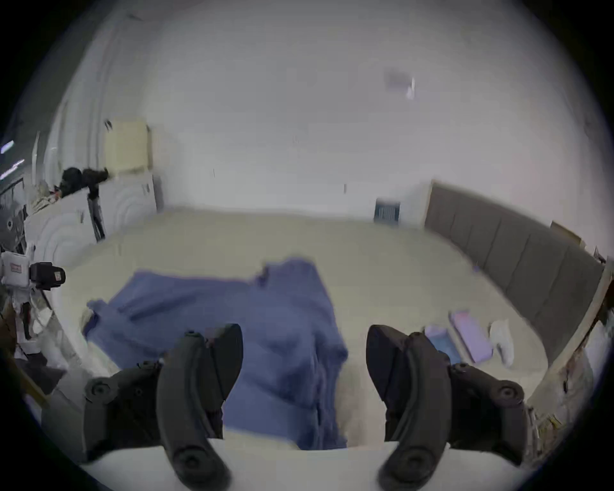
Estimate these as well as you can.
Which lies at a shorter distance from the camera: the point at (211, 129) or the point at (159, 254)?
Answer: point at (159, 254)
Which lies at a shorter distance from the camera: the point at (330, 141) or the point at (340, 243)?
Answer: point at (340, 243)
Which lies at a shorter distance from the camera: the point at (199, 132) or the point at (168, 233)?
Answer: point at (168, 233)
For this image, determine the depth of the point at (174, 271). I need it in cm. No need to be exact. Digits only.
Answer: 49
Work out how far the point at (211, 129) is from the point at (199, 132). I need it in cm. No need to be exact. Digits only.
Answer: 11
